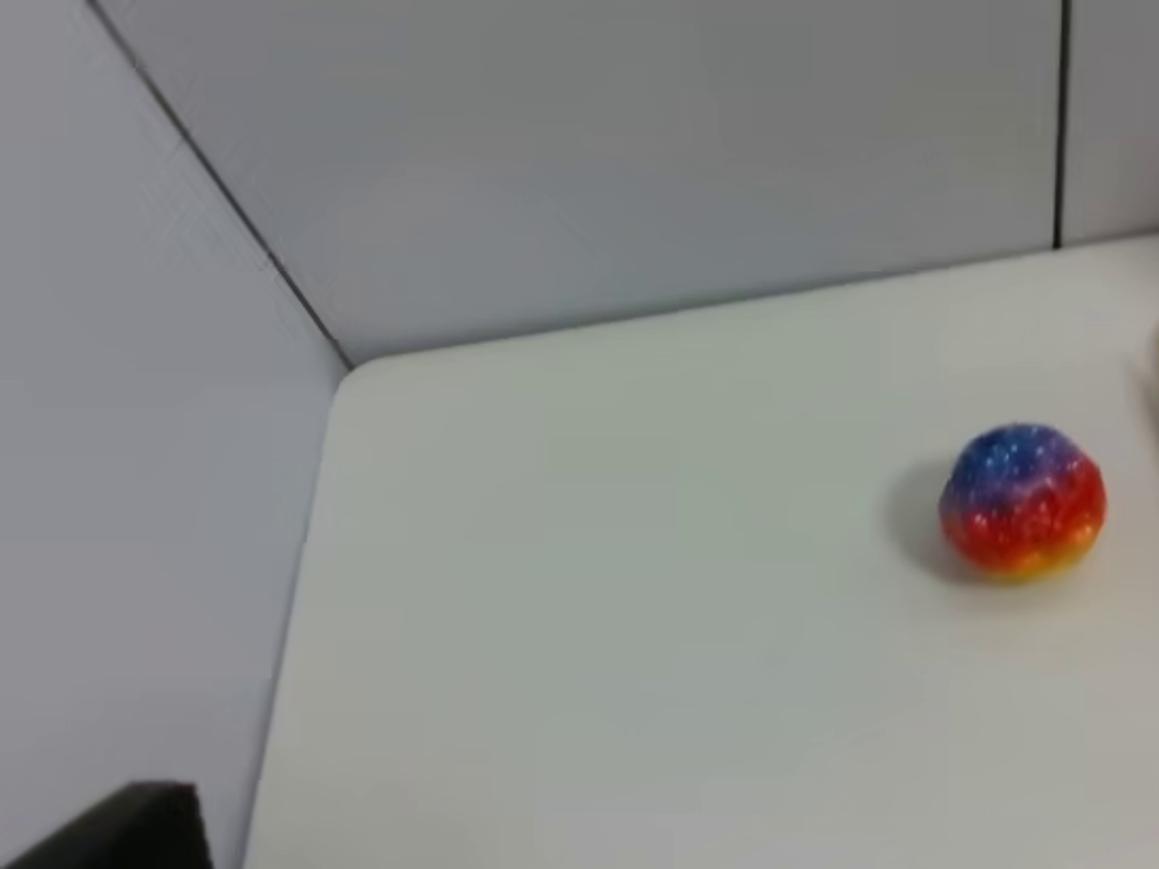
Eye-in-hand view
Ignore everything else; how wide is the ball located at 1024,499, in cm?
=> about 6.5 centimeters
